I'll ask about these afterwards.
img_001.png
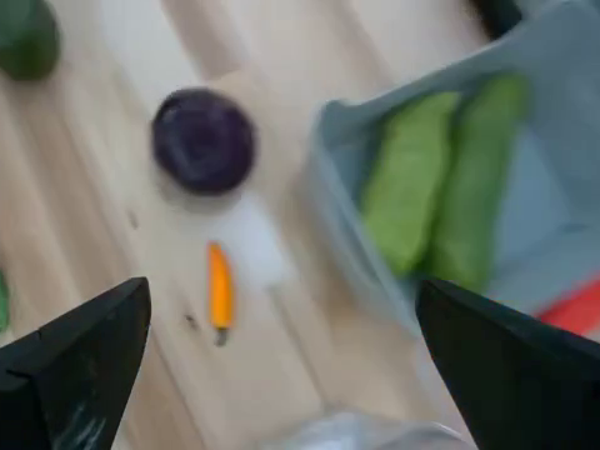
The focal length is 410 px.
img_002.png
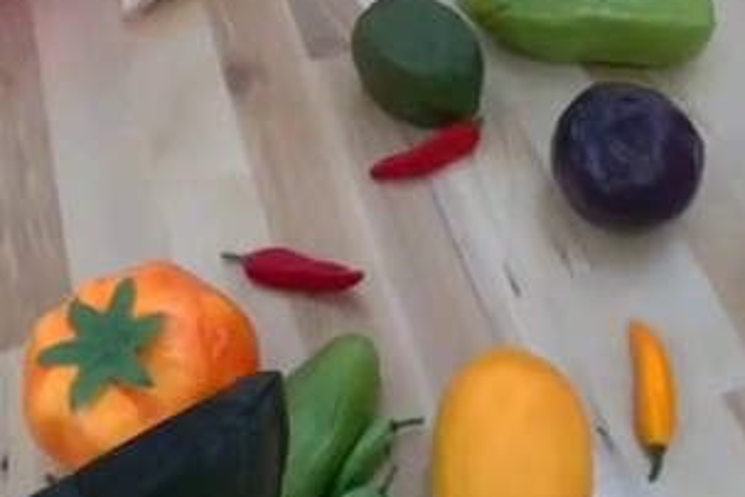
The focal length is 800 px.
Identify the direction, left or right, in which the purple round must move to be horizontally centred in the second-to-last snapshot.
Right.
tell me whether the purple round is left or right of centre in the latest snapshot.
Right.
